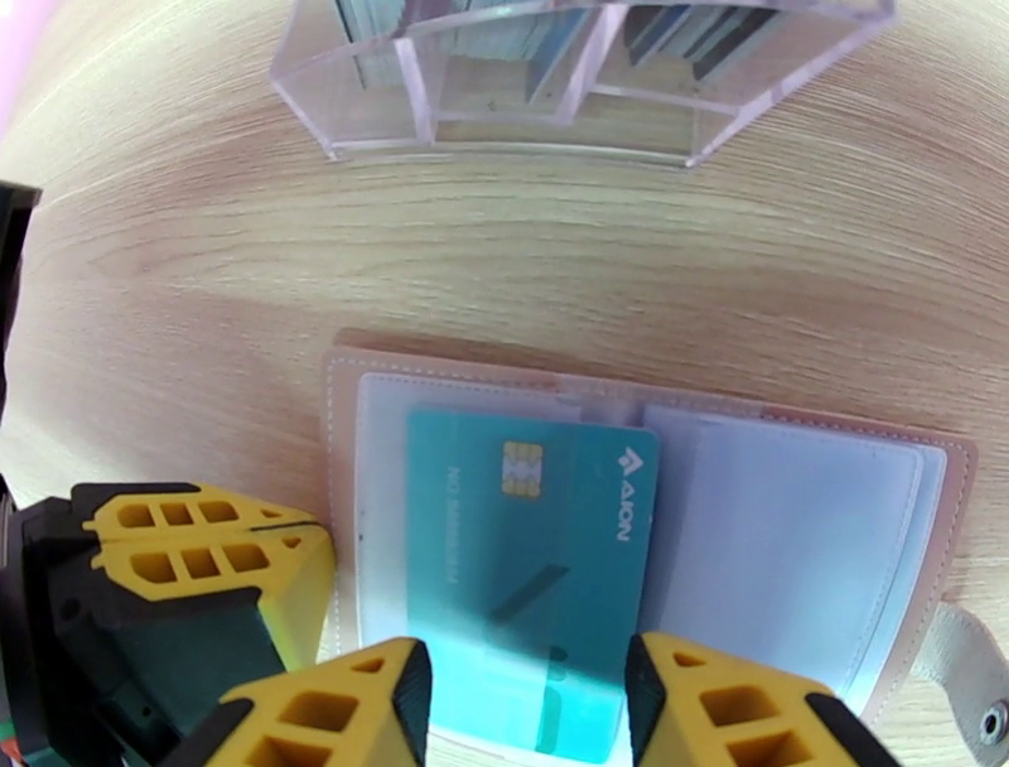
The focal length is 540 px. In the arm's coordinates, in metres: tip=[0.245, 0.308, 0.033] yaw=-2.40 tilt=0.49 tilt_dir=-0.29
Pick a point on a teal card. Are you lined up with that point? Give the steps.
Teal card: pixel (529, 544)
Going straight down, the gripper lands at: (556, 615)
Gap right in the image ≈ -0.006 m
Gap up in the image ≈ 0.016 m
Image right, in the arm's axes = (cos(yaw), sin(yaw)) = (cos(-2.40), sin(-2.40)) = (-0.737, -0.675)
Image up, in the arm's axes = (-sin(yaw), cos(yaw)) = (0.675, -0.737)
Move = gap right * image right + gap up * image up = -0.006 * (-0.737, -0.675) + 0.016 * (0.675, -0.737) = (0.015, -0.008) m
Goal = tip + move = (0.245, 0.308) + (0.015, -0.008) = (0.260, 0.300) m
Distance to move = sqrt(0.015^2 + (-0.008)^2) = 0.017 m
Lined up (within 0.02 m)? 0.017 < 0.02, so yes
